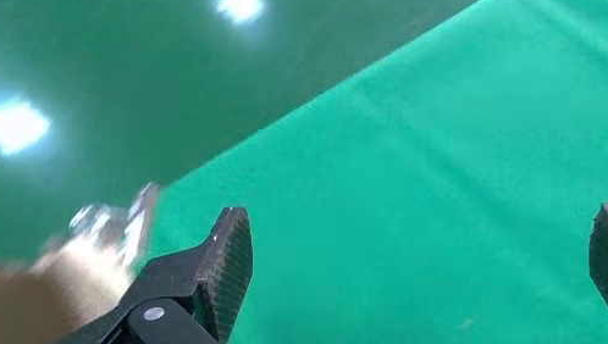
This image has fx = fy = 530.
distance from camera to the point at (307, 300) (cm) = 46.1
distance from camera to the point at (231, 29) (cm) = 60.0
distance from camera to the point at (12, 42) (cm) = 59.9
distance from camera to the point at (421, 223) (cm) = 48.8
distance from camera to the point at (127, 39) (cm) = 59.7
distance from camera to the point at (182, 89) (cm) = 56.6
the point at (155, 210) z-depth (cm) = 50.6
